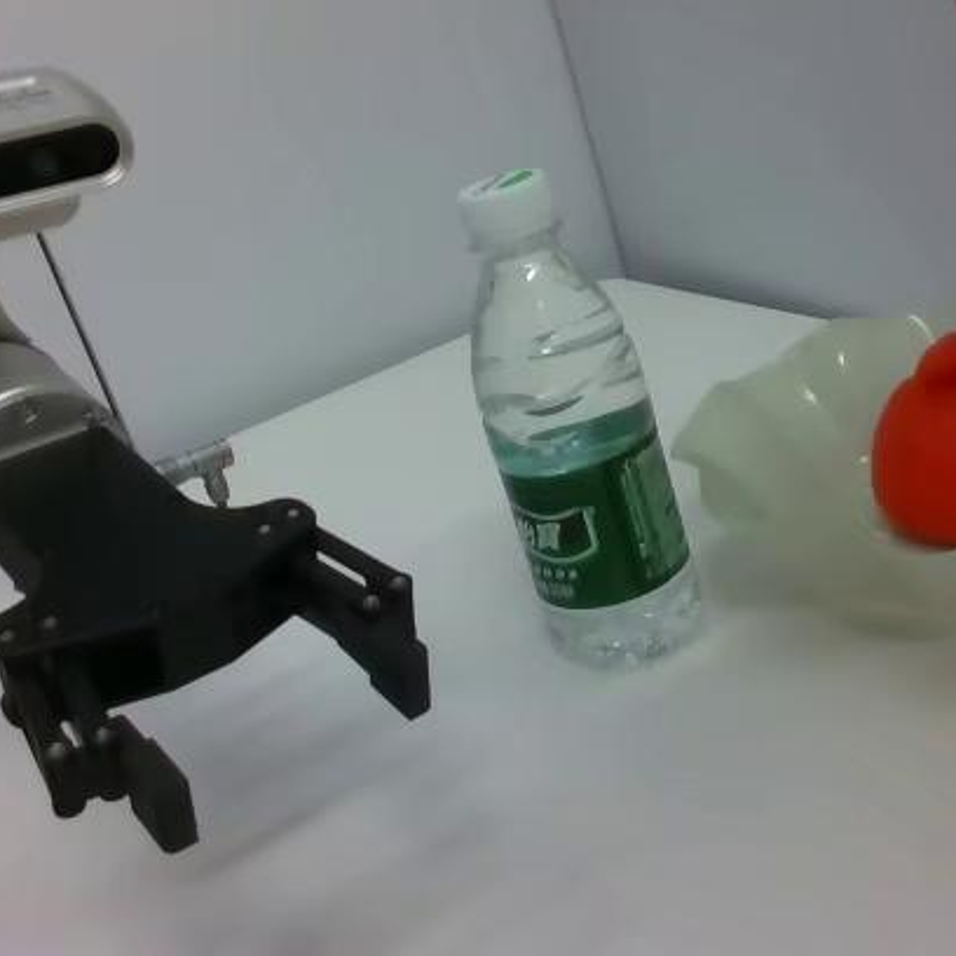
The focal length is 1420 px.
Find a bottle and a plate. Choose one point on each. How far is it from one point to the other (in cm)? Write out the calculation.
Bottle: pixel (584, 467), depth ≈ 48.1 cm
Plate: pixel (795, 441), depth ≈ 58.6 cm
Difference in the image plane ≈ 9.1 cm
Depth difference = 58.6 - 48.1 = 10.5 cm
Total distance = √(difference in the image plane² + depth difference²) = √(9.1² + 10.5²) = 13.9 cm
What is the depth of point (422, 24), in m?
0.93
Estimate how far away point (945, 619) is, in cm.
47.7
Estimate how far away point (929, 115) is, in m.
0.66
